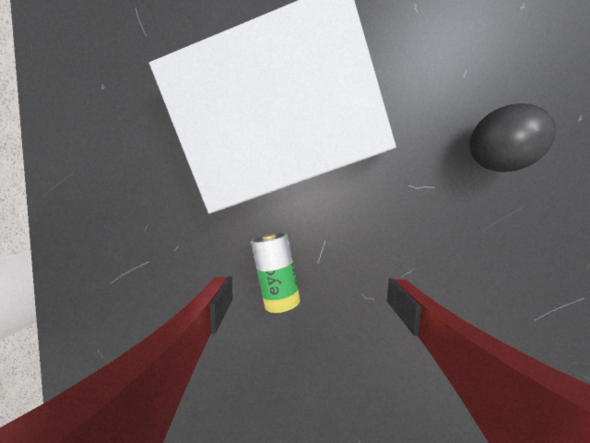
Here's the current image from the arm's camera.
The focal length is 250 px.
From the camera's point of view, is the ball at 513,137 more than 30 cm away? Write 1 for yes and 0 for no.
0
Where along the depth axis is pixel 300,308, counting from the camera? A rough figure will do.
about 19 cm
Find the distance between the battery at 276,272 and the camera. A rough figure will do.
about 16 cm
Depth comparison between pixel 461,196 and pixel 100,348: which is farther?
pixel 100,348
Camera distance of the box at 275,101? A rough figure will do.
about 15 cm
